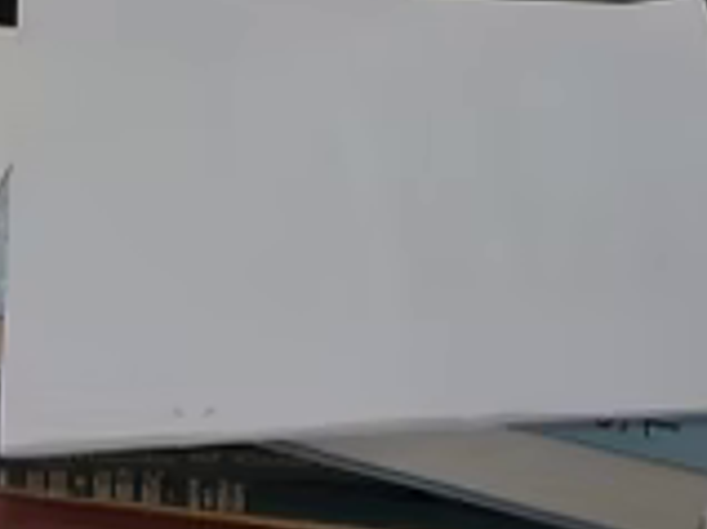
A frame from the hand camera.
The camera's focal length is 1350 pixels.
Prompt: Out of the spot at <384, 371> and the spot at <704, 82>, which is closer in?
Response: spot at <384, 371>

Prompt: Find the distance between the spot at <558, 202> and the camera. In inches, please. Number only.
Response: 18.1

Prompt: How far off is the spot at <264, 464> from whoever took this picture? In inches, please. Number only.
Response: 18.5

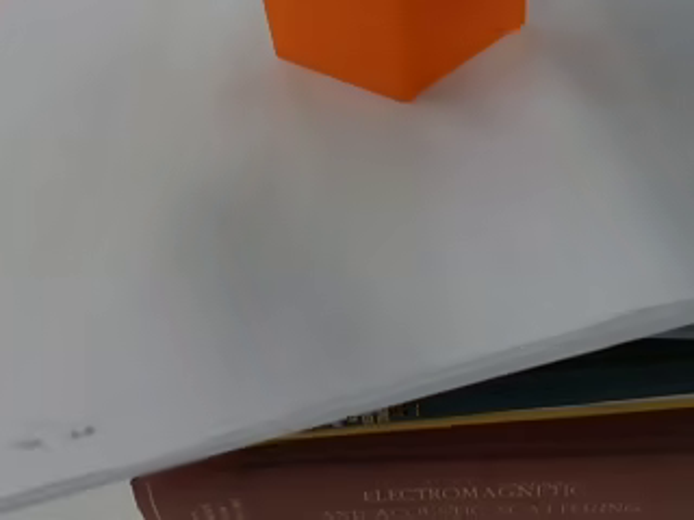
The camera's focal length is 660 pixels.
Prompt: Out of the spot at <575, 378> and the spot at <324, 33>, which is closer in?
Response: spot at <324, 33>

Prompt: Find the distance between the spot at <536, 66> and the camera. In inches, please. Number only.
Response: 6.7

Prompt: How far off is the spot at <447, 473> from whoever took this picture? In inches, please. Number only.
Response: 8.9

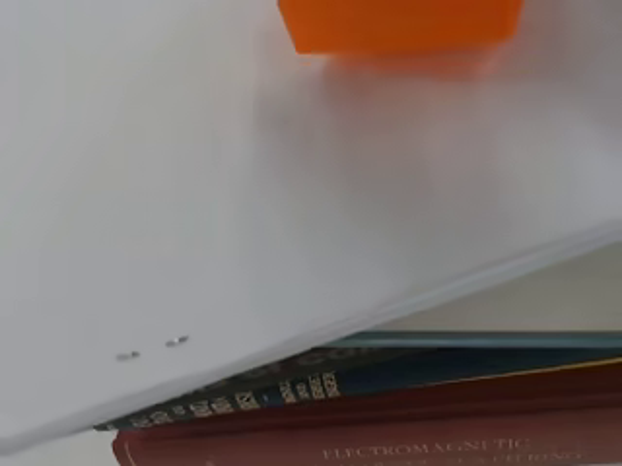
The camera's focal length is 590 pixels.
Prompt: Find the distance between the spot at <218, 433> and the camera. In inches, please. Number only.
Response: 9.0

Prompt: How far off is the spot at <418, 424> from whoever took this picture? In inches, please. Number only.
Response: 8.5

